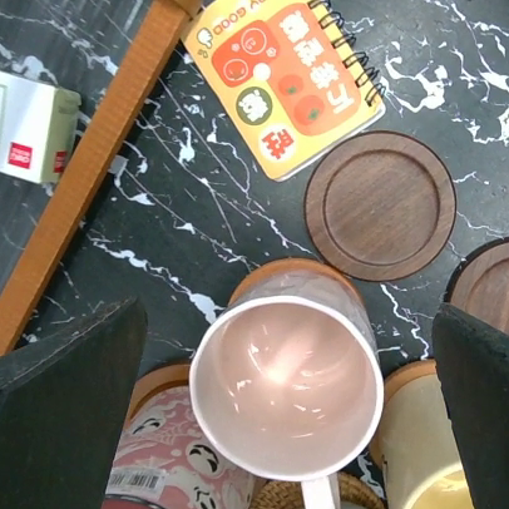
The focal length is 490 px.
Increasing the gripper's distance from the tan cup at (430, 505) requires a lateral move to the left.
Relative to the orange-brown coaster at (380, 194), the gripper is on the left.
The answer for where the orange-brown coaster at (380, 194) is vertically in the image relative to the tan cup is up.
